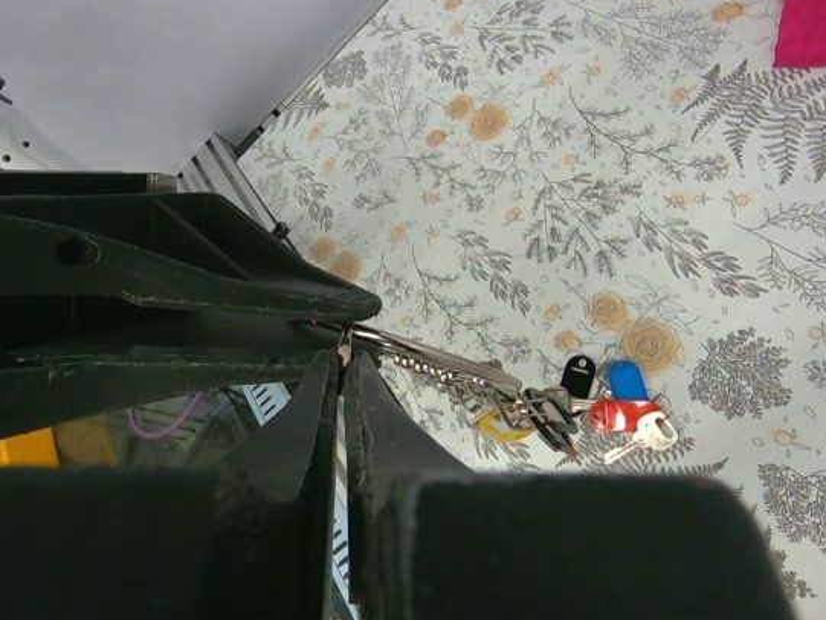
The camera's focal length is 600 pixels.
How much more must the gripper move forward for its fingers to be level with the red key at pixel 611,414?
0.126 m
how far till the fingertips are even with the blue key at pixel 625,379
0.146 m
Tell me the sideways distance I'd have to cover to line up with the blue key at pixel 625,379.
Right: 0.202 m
